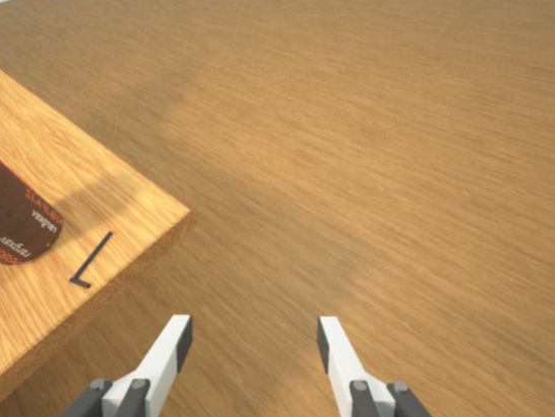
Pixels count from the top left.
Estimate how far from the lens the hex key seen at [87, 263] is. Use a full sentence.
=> The z-distance from the camera to the hex key seen at [87, 263] is 25.9 centimetres.
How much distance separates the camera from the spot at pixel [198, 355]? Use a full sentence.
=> The camera's distance to the spot at pixel [198, 355] comes out to 78.0 centimetres.
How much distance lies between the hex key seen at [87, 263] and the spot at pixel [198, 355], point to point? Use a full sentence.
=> A straight line from the hex key seen at [87, 263] to the spot at pixel [198, 355] would be 62.8 centimetres long.
